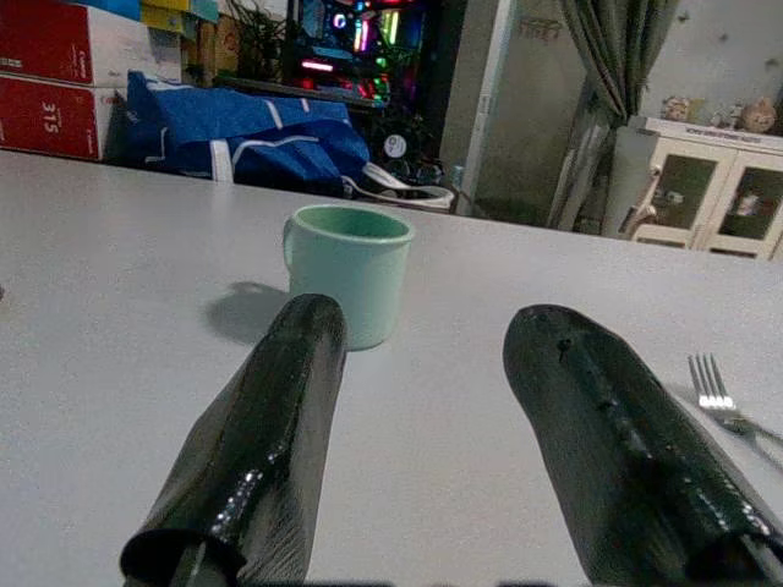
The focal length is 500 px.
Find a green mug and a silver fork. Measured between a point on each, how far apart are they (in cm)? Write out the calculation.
Green mug: pixel (346, 253), depth ≈ 29.9 cm
Silver fork: pixel (716, 402), depth ≈ 31.8 cm
Gap across the image ≈ 25.3 cm
Depth gap = 31.8 - 29.9 = 1.9 cm
Total distance = sqrt(gap across the image^2 + depth gap^2) = sqrt(25.3^2 + 1.9^2) = 25.4 cm
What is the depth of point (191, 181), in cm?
68.4
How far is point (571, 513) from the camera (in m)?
0.08
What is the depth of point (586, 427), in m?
0.07
